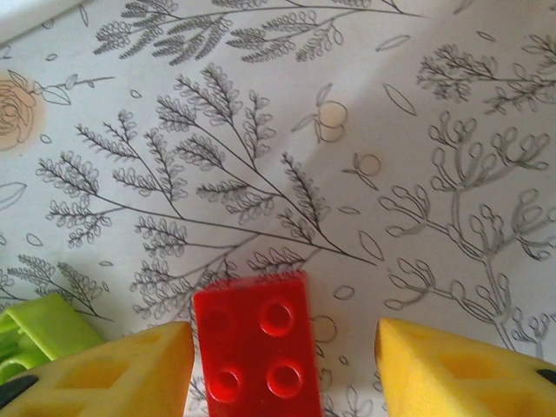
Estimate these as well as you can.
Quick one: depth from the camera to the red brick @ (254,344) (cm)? 9.1
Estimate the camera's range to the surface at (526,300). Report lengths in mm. 102
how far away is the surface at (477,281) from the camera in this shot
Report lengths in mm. 104
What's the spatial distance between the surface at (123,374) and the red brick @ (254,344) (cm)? 3.6
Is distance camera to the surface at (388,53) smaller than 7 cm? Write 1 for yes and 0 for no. 0
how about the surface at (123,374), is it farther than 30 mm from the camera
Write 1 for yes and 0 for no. 1
